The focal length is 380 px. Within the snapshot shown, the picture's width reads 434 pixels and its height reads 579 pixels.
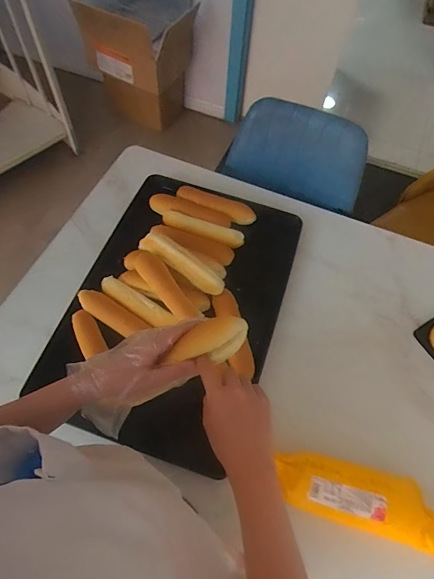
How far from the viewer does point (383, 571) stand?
1.886 feet

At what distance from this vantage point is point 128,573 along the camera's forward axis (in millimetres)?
251

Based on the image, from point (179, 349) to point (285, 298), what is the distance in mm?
396

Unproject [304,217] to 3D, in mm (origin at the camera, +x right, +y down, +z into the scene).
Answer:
(210, -172, 911)

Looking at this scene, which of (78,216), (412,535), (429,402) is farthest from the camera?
(78,216)

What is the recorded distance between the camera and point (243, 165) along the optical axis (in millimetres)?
956

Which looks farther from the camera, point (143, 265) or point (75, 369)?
point (143, 265)

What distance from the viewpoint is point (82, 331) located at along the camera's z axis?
0.750m

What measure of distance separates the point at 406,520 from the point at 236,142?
82.2 centimetres

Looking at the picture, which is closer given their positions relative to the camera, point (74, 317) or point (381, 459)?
point (381, 459)

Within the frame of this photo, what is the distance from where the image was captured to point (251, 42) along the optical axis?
1.384 metres

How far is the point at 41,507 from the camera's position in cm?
26.0

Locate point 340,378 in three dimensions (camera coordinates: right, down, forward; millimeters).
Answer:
(244, 175, 751)

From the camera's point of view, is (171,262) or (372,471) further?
(171,262)

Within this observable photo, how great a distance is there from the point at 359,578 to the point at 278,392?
293 mm

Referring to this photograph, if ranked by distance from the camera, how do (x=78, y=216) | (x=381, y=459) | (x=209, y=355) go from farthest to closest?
(x=78, y=216), (x=381, y=459), (x=209, y=355)

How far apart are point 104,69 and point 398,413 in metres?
1.492

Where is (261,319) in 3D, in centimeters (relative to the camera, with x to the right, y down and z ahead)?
(9.1, 6.1, 77.1)

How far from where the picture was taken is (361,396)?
73.8cm

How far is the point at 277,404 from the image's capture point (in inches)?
26.94

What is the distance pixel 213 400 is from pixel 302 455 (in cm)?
30.4

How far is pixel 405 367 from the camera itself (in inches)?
30.37

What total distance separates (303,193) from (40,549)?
0.889 m
